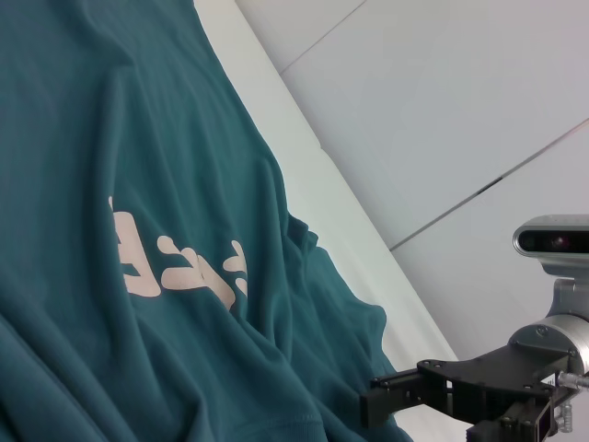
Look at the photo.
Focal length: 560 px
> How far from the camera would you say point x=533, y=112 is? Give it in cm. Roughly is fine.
I'd say 84 centimetres.
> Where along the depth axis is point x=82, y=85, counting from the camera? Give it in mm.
It's about 371 millimetres away.
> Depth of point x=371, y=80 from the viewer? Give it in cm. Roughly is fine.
I'd say 95 centimetres.
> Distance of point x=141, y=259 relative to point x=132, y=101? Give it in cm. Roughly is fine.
Looks like 14 centimetres.
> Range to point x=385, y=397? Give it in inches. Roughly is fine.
I'd say 14 inches.
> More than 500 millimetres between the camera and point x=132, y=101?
No
